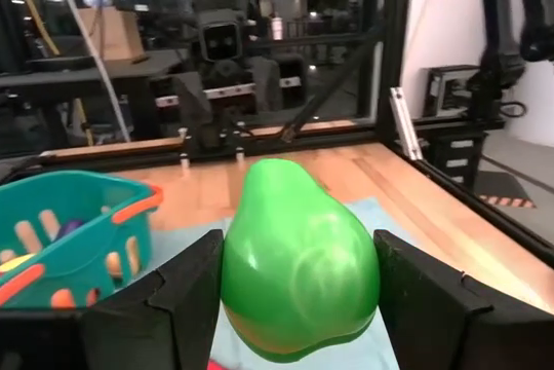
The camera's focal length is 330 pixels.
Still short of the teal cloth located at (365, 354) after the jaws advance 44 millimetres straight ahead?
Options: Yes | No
Yes

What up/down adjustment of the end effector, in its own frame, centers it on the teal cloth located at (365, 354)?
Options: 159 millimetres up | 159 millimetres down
159 millimetres down

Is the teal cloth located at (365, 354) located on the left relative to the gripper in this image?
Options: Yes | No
No

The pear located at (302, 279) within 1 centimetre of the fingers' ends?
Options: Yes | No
No

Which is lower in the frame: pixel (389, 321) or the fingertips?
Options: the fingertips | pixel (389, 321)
pixel (389, 321)

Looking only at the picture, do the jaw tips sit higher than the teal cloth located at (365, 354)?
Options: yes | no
yes

